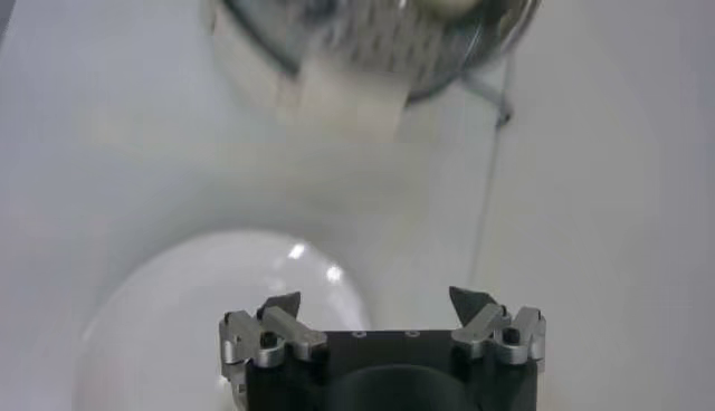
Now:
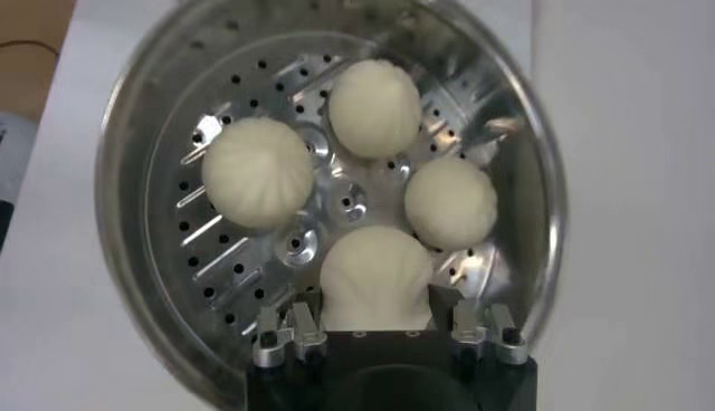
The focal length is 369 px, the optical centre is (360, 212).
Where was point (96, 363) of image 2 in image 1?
[116, 91]
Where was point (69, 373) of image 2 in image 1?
[91, 93]
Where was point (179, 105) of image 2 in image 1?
out of view
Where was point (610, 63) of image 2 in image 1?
out of view
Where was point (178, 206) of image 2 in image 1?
out of view
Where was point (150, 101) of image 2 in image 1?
out of view
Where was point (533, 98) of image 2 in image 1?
out of view
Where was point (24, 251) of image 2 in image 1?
out of view
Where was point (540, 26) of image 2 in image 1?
out of view
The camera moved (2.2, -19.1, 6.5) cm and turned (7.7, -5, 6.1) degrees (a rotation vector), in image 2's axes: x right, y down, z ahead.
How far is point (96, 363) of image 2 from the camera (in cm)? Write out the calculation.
In image 1: (116, 91)
Lens distortion: small
Corrected for the turn = (116, 91) rotated by (-7.7, 5, -6.1) degrees = (158, 171)
Shift in y = 171 - 363 = -192 px
Pixels from centre = 171 - 212 = -41 px
Depth = (focal length * move down - pixels from centre * move ahead) / shift = (369 * (-19.1) - (-41) * 6.5) / (-192) = (-7047.9 - (-266.5)) / (-192) = -6781.4 / (-192) = 35.3 cm
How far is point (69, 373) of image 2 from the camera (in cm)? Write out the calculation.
In image 1: (91, 93)
Lens distortion: small
Corrected for the turn = (91, 93) rotated by (-7.7, 5, -6.1) degrees = (136, 176)
Shift in y = 176 - 373 = -197 px
Pixels from centre = 176 - 212 = -36 px
Depth = (focal length * move down - pixels from centre * move ahead) / shift = (369 * (-19.1) - (-36) * 6.5) / (-197) = (-7047.9 - (-234)) / (-197) = -6813.9 / (-197) = 34.6 cm
